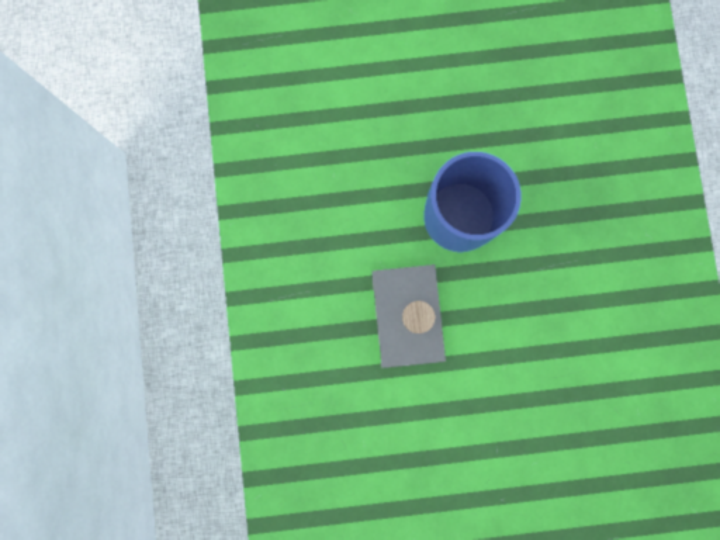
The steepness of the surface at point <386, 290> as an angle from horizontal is 0 deg.
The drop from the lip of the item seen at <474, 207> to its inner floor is 3.9 inches.
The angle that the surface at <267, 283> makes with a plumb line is 90 deg.
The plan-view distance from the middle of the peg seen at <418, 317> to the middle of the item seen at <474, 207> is 4.7 inches.
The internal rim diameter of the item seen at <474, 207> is 2.9 inches.
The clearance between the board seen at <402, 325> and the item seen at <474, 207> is 0.8 inches.
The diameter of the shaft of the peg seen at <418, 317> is 1.3 inches.
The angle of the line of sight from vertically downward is 6 deg.
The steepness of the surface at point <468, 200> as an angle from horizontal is 0 deg.
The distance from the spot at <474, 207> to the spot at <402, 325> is 5.8 inches.
